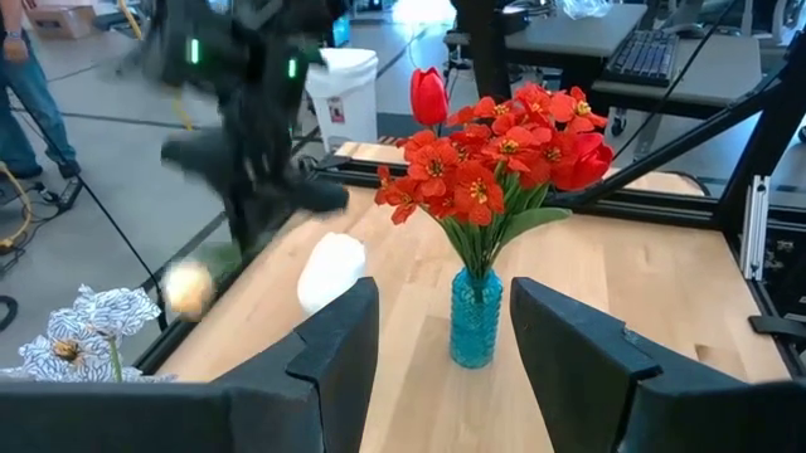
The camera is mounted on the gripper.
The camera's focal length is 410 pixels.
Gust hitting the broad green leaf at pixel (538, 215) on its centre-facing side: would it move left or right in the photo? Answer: right
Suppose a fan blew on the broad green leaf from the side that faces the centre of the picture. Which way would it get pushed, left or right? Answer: right
